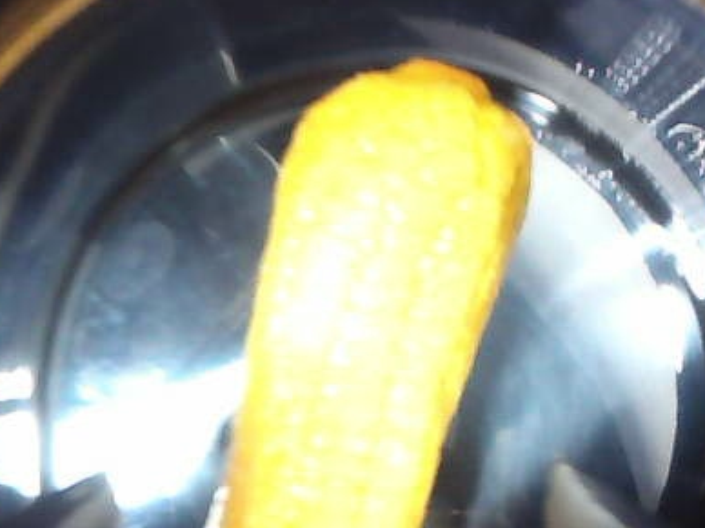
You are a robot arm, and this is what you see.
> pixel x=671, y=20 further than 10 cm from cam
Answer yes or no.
Yes.
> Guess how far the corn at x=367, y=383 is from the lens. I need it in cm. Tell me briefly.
It's 11.1 cm away.
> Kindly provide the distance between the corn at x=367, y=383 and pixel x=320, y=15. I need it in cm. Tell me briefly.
I get 7.9 cm.
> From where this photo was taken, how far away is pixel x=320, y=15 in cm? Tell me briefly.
That's 15.8 cm.
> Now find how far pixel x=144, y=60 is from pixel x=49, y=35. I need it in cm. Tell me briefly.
The distance is about 1.7 cm.
